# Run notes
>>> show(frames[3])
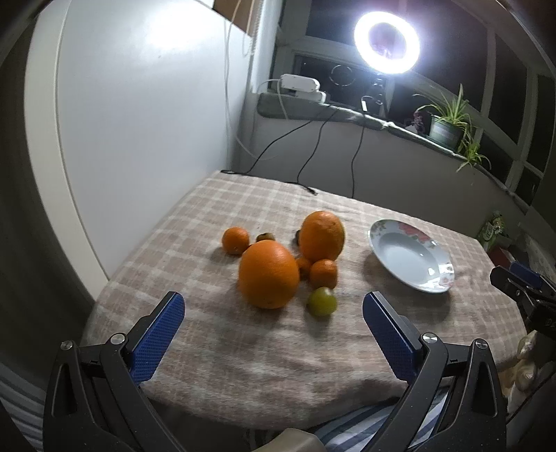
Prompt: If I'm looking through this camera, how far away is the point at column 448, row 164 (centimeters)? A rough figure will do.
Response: about 58 cm

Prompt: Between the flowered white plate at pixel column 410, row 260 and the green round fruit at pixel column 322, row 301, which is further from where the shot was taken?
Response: the flowered white plate

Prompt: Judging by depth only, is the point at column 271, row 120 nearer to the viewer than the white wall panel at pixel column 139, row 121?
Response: no

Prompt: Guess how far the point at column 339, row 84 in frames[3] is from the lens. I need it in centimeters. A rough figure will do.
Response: about 112 cm

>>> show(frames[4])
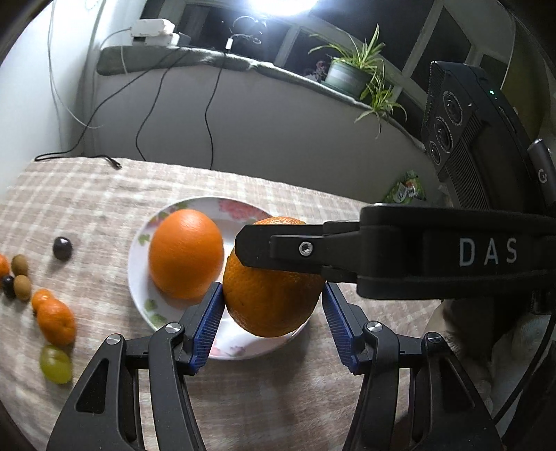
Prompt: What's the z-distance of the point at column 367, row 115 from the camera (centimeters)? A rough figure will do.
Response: about 56 cm

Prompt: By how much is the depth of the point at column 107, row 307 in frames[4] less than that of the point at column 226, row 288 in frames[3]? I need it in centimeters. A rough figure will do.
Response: 10 cm

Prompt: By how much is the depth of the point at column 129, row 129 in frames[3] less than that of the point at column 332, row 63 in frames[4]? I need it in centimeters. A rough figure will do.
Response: 31 cm

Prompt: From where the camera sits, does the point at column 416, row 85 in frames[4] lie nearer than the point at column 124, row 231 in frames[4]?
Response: no

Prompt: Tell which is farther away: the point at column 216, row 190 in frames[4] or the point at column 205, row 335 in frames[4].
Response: the point at column 216, row 190 in frames[4]

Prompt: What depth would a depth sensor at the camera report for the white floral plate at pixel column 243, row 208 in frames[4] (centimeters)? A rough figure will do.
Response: about 25 cm

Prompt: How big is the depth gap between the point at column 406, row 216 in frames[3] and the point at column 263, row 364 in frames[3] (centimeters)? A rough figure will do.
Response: about 29 cm

